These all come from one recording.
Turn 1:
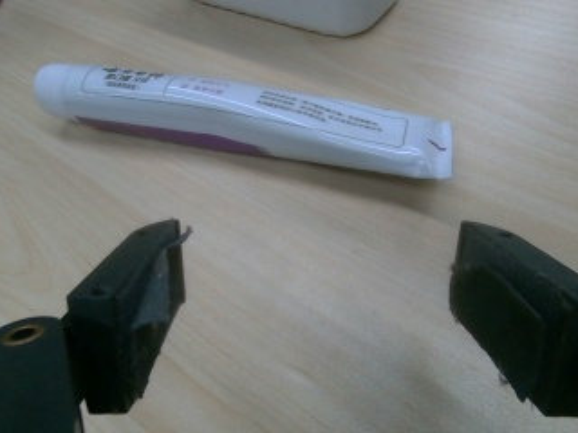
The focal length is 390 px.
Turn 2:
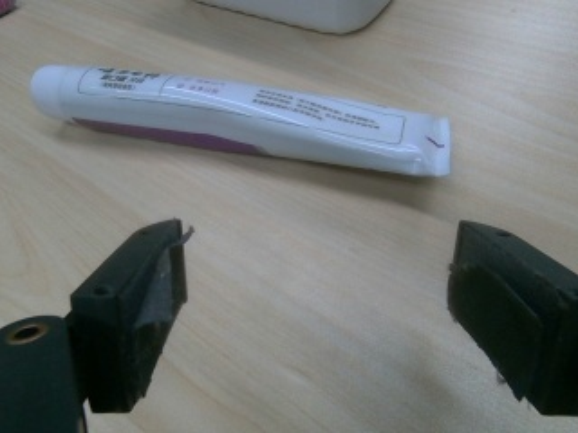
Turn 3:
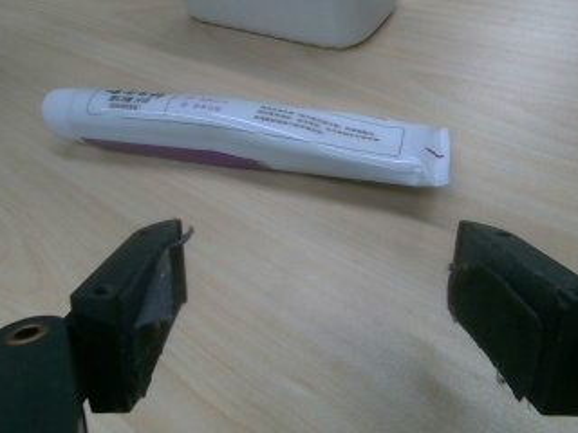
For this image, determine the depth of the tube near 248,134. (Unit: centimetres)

17 centimetres

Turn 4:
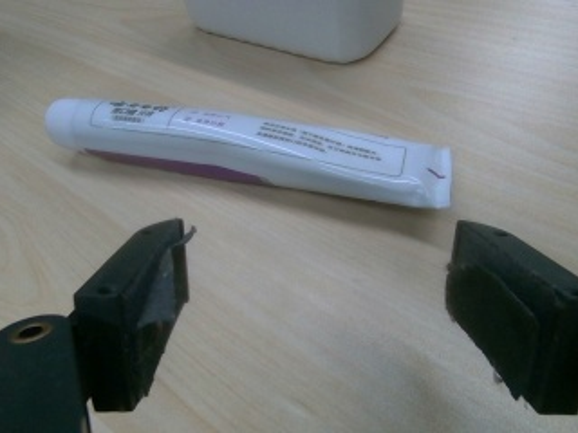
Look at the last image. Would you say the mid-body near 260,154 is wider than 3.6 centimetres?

no

